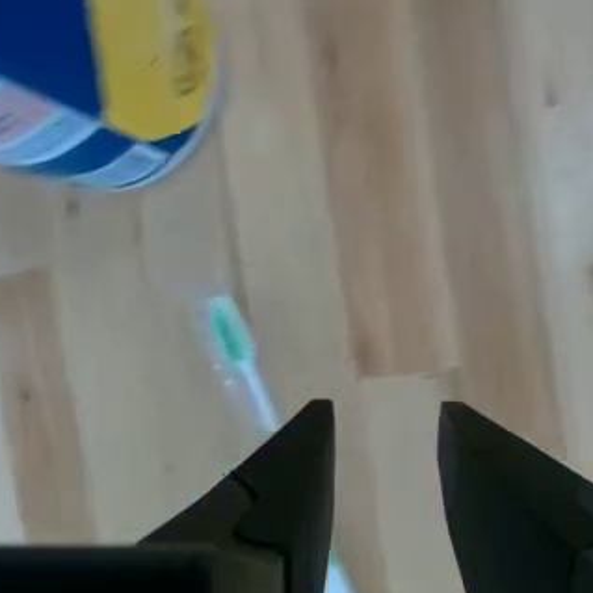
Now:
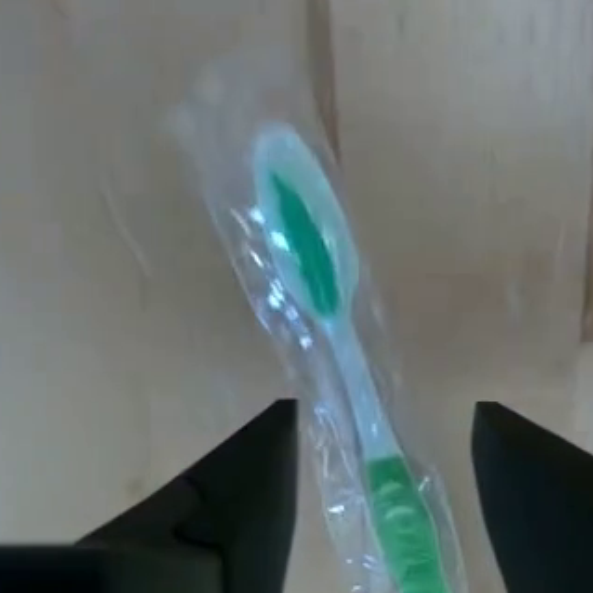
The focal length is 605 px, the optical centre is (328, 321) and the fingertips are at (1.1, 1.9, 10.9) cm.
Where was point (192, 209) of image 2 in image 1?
[185, 326]
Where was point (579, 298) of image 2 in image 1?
[352, 353]
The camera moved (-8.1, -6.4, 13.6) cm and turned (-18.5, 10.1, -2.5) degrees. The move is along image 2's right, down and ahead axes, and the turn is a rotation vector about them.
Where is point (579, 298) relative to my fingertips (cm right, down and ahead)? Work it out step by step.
Match in image 1: (352, 353)
Lens distortion: small
Without the rotation = (352, 353) rotated by (18.5, -10.1, 2.5) degrees = (246, 151)
Parallax in x = 246 − 579 = -333 px
Pixels from centre = 246 − 328 = -82 px
Depth = (focal length × move right − pixels from centre × move ahead) / parallax = (605 × (-8.1) − (-82) × 13.6) / (-333) = (-4900.5 − (-1115.2)) / (-333) = -3785.3 / (-333) = 11.4 cm
Right of the camera = (x − centre x) × depth / focal length = (579 − 328) × 11.4 / 605 = 4.7 cm
Down from the camera = (y − centre y) × depth / focal length = (298 − 321) × 11.4 / 605 = -0.4 cm
From the fingertips = (right, down, depth) − fingertips = (4.7, -0.4, 11.4) − (1.1, 1.9, 10.9) = (3.6, -2.3, 0.5) cm
Between the fingers? no
